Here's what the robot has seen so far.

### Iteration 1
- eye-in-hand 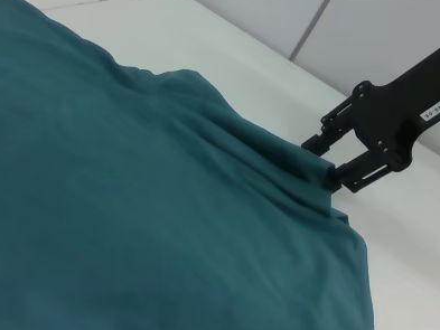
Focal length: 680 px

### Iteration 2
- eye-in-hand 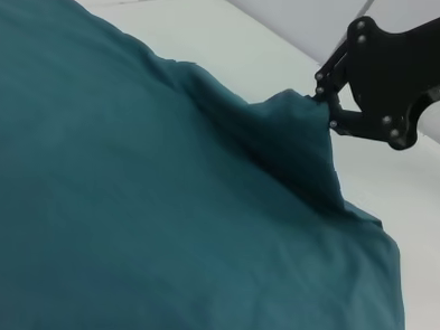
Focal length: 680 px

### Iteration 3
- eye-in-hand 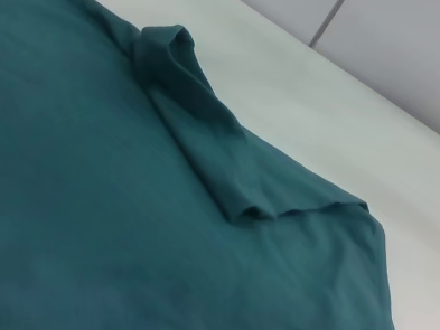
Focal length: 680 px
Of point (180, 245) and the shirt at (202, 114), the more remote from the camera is the shirt at (202, 114).
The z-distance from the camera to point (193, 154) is 47.1 centimeters.
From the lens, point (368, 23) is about 78.4 centimeters away.
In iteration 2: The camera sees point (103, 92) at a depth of 50.9 centimeters.
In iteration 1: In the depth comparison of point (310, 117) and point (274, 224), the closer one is point (274, 224).
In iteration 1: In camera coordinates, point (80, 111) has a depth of 49.6 centimeters.
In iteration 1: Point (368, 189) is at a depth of 63.2 centimeters.
